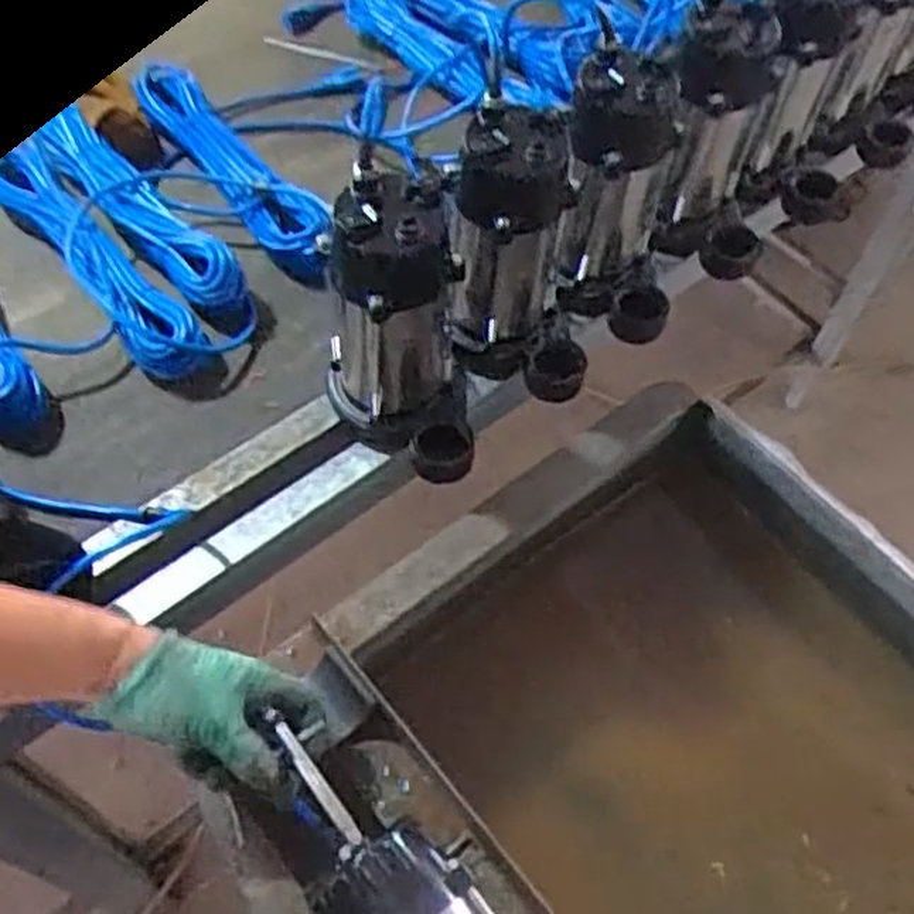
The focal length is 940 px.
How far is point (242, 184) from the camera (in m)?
0.98
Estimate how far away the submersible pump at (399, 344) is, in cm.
78.1
